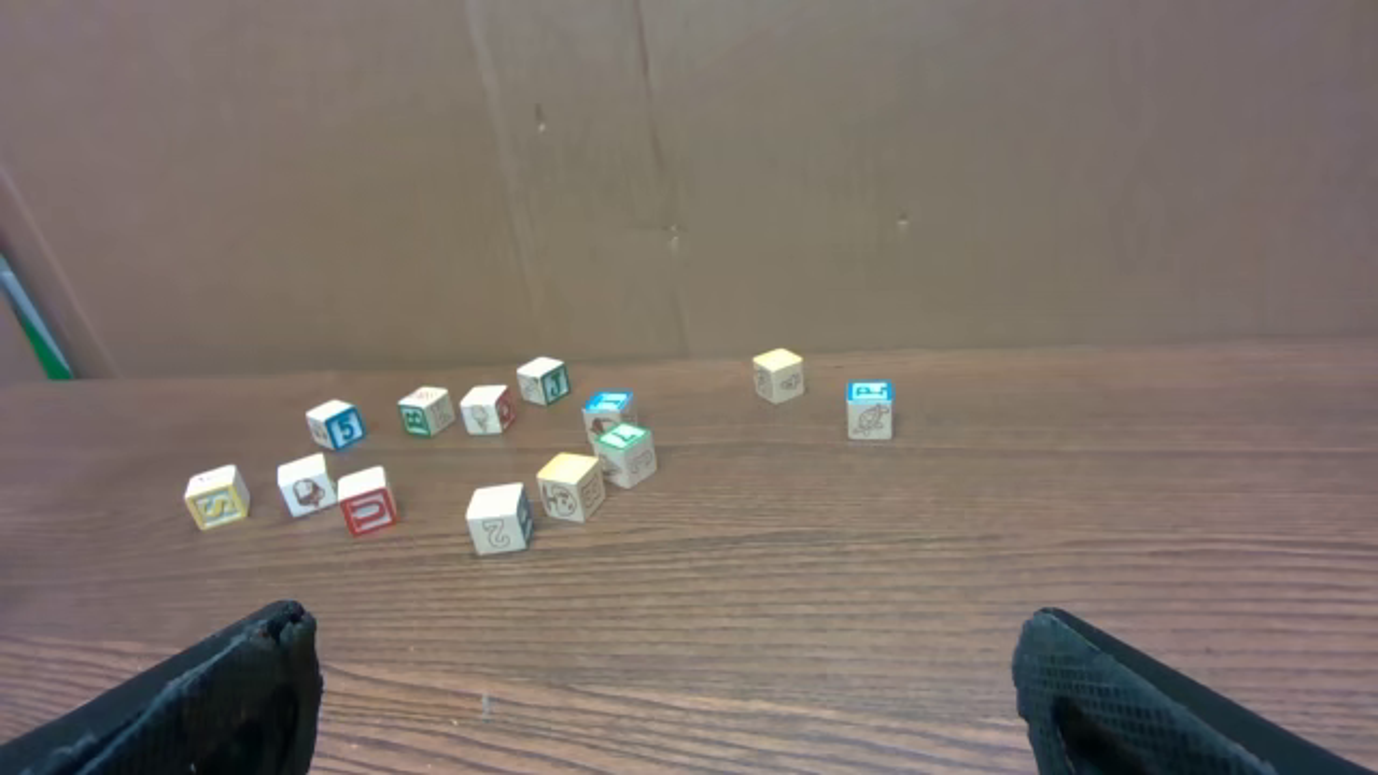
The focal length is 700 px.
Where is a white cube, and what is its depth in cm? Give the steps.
Pixel: (500, 509)
Edges: (495, 488), (504, 552)
Size in the image = √((504 - 495)² + (552 - 488)²) = 65 px
Actual size ≈ 3.9 cm
Depth = focal length × actual size / size in the image = 700 × 3.9 / 65 = 42.0 cm
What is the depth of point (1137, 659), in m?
0.075
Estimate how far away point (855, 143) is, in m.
0.549
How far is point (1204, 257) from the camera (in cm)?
53.1
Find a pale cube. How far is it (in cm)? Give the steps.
Pixel: (571, 474)
Edges: (539, 487), (603, 487)
Size in the image = 603 - 539 = 64 px
Actual size ≈ 4.1 cm
Depth = focal length × actual size / size in the image = 700 × 4.1 / 64 = 44.8 cm
